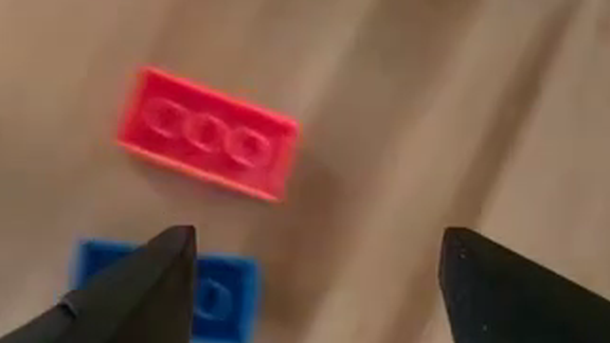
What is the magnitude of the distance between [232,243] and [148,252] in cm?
15.6

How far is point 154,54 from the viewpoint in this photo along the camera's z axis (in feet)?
0.818

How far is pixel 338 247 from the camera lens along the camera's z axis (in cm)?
25.6

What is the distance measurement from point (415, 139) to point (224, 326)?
0.373 ft

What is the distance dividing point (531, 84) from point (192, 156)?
0.520 feet

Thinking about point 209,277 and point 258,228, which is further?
point 258,228

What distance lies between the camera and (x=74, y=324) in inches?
2.68

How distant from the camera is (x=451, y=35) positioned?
278 millimetres

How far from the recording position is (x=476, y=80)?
27.8 centimetres

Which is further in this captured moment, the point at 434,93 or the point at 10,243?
the point at 434,93

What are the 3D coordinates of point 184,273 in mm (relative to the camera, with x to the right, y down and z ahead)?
(-18, 15, 91)

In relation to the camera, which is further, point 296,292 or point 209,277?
point 296,292

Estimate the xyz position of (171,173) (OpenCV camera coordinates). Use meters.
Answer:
(-0.054, 0.001, 0.245)

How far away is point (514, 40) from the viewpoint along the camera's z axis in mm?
284

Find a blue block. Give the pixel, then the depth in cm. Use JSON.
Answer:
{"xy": [224, 302], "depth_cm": 22.4}

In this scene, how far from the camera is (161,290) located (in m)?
0.080

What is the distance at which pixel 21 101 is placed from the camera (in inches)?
9.29

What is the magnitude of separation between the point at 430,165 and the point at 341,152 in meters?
0.040
